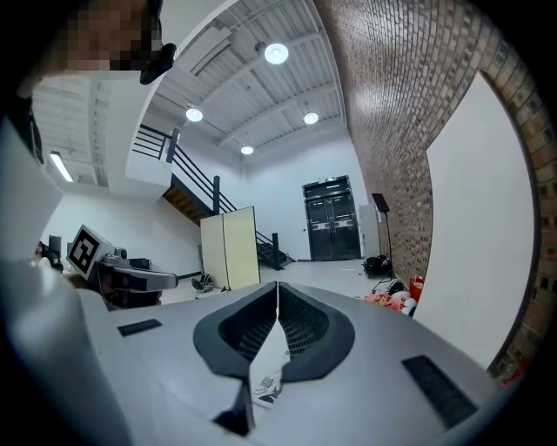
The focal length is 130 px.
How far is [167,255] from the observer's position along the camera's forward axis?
3.212 meters

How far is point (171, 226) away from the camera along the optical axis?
3502 millimetres

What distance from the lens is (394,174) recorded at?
1.683m

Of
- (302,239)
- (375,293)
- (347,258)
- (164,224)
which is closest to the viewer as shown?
(375,293)

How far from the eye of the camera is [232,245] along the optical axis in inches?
107.40

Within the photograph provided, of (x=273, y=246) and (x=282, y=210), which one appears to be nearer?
(x=273, y=246)

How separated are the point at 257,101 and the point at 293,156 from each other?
2817 millimetres

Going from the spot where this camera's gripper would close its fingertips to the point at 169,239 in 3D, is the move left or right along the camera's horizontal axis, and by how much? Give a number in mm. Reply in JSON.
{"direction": "left", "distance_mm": 3420}

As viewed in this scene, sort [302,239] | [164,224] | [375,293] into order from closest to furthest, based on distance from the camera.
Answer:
[375,293] → [164,224] → [302,239]

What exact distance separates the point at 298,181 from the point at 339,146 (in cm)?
233.3

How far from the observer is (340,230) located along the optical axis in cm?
478.2

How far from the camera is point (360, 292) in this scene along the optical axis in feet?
6.422

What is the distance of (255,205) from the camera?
649.9 cm

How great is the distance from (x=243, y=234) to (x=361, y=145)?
423.5 centimetres

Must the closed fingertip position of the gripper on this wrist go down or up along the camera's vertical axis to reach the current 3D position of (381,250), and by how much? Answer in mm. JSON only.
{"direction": "down", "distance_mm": 827}

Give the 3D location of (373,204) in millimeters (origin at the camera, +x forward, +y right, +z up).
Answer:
(3458, 2855, 456)

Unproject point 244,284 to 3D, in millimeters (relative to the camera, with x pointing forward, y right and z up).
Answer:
(2553, -745, -1375)

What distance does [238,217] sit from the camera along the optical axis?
106.70 inches

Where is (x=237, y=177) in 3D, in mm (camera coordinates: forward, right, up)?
(6337, -2153, 2146)

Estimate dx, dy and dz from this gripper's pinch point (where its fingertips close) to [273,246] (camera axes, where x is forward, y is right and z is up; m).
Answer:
(4.338, -0.190, -0.898)

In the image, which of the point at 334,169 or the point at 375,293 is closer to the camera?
the point at 375,293

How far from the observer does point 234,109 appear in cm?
398.0

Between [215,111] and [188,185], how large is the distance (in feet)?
10.000

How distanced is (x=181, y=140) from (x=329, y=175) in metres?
5.971

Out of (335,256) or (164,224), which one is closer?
(164,224)

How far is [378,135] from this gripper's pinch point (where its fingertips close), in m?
3.044

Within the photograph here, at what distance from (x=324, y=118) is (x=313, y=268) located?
6.236m
